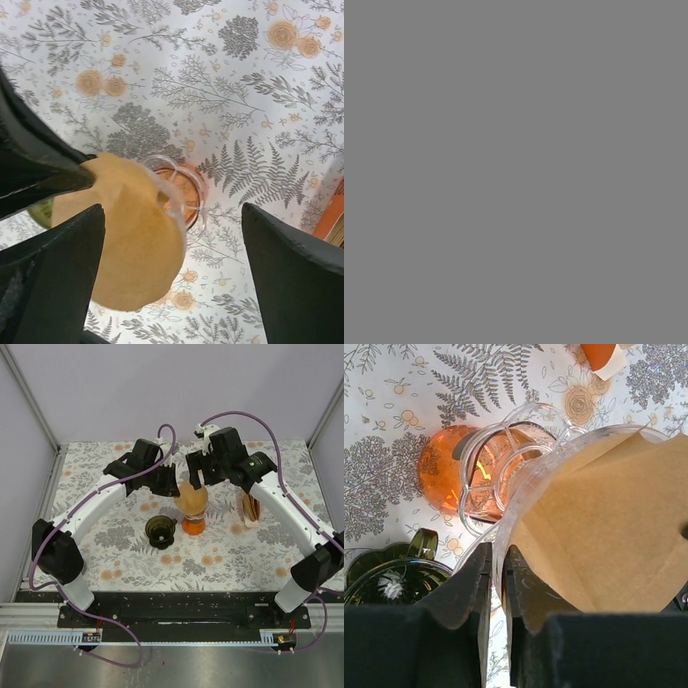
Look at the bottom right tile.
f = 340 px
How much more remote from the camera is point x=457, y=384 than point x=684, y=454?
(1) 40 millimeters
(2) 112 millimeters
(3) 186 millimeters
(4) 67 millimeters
3
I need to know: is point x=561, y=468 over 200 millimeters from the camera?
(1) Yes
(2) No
2
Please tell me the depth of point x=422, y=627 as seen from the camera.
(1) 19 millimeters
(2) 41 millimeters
2
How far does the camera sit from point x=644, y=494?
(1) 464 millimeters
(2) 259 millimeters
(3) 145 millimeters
3
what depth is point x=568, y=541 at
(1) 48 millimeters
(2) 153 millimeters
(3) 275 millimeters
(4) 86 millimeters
2
